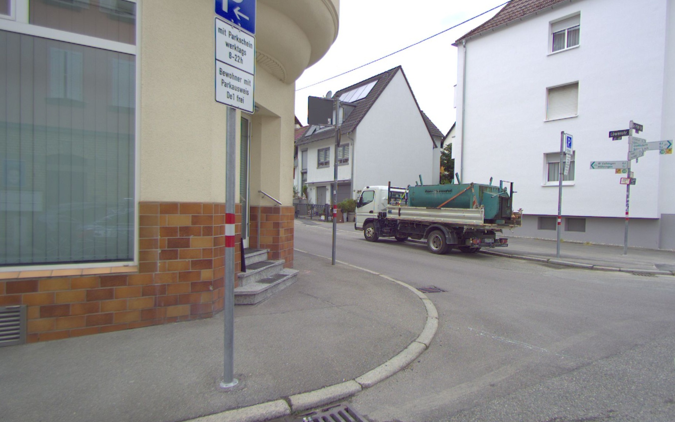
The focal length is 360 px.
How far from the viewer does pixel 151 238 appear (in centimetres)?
395

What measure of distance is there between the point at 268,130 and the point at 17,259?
3668 millimetres

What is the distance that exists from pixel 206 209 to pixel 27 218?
177 centimetres

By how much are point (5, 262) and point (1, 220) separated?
1.73 ft

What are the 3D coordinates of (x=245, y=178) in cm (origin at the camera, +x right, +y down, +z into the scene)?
(-151, -52, 597)

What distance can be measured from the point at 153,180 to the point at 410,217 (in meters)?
10.1

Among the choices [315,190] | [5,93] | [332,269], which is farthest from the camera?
[315,190]

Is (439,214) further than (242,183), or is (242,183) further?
(439,214)

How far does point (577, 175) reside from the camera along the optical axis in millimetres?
15057

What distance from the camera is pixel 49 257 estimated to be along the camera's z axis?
3770 mm

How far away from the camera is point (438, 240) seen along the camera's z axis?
11.6m

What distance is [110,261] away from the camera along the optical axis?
12.7ft

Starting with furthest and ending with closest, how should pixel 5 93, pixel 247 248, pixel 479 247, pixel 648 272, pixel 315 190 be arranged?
pixel 315 190
pixel 479 247
pixel 648 272
pixel 247 248
pixel 5 93

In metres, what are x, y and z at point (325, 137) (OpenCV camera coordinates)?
(-0.91, -5.48, 28.29)

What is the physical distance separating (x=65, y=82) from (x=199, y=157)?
5.08 ft

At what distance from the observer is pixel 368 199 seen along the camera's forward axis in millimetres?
14422

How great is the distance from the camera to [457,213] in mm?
10987

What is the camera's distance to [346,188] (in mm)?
26433

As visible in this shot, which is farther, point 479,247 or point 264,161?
point 479,247

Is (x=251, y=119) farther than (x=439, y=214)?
No

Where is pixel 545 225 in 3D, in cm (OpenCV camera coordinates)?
(942, 63, 1645)

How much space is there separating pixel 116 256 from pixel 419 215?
9.74 metres

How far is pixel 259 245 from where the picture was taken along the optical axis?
241 inches
